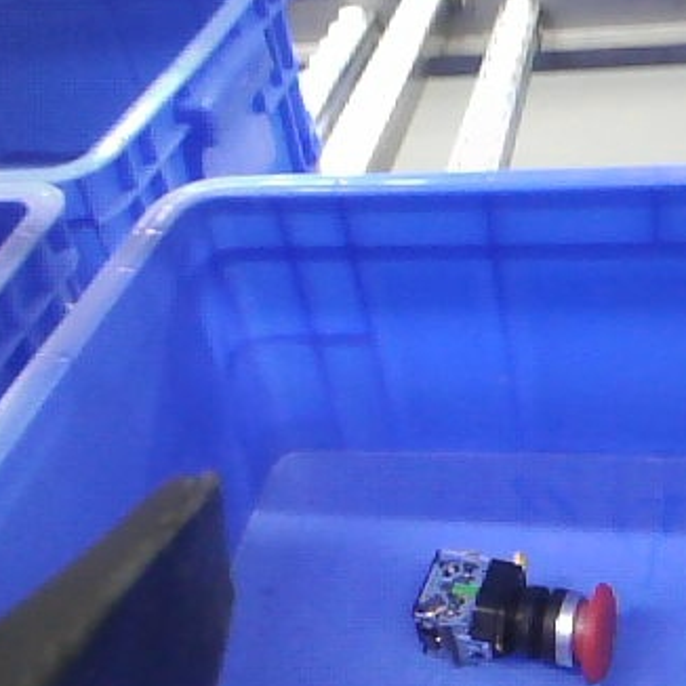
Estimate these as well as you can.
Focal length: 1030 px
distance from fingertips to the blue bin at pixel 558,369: 36.6 centimeters
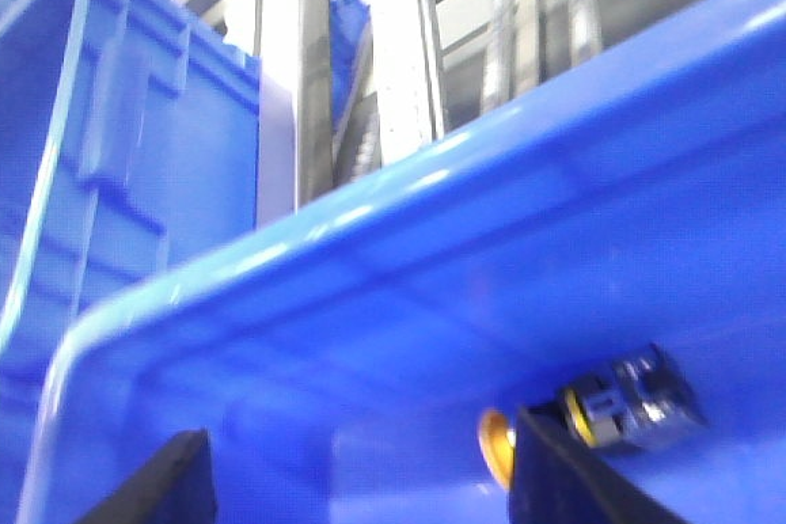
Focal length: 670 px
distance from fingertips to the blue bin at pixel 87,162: 30.6 centimeters
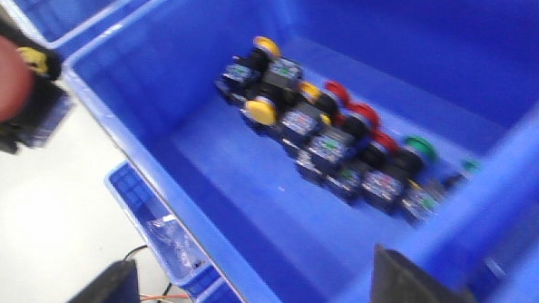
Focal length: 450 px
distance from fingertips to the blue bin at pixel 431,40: 41.8 centimeters
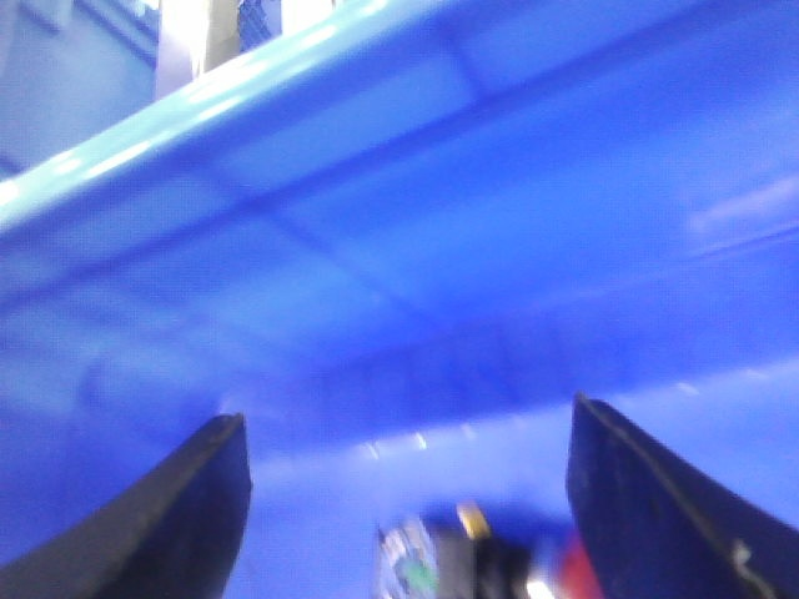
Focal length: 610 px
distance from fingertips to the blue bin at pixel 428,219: 9.2 centimeters
